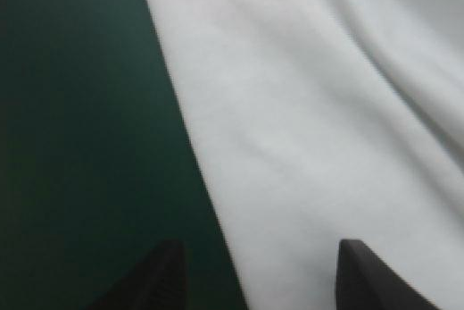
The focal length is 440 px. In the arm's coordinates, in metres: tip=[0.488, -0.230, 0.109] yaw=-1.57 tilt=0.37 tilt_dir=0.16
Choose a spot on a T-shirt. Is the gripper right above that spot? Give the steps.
T-shirt: at (353, 141)
Where the gripper would land: (269, 255)
Error right in the picture ~ 0.027 m
Error up in the picture ~ 0.035 m
Picture right, in the arm's axes = (cos(yaw), sin(yaw)) = (cos(-1.57), sin(-1.57)) = (0.001, -1.000)
Picture up, in the arm's axes = (-sin(yaw), cos(yaw)) = (1.000, 0.001)
Move = error right * picture right + error up * picture up = 0.027 * (0.001, -1.000) + 0.035 * (1.000, 0.001) = (0.035, -0.027) m
Target = tip + move = (0.488, -0.230) + (0.035, -0.027) = (0.523, -0.257) m
Distance to move = sqrt(0.035**2 + (-0.027)**2) = 0.044 m
Lined up (within 0.02 m)? 0.044 >= 0.02, so no
